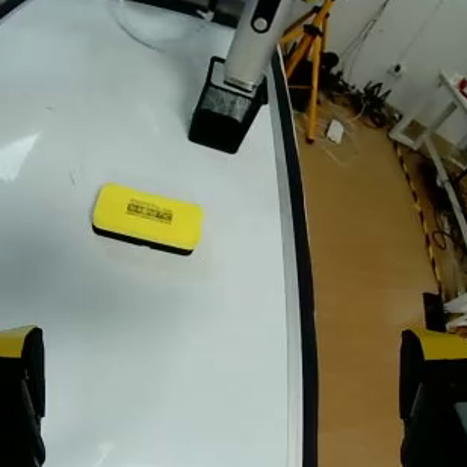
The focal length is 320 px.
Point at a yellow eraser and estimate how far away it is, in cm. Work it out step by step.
Position in the image: (129, 215)
Endpoints: (96, 206), (200, 232)
Size in pixels = √((200 - 96)² + (232 - 206)²) = 107 px
Real size ≈ 10.7 cm
Depth = focal length × real size / size in pixels = 320 × 10.7 / 107 = 32.0 cm
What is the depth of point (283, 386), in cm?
27.5
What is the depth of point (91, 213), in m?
0.317
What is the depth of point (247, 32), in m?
0.304
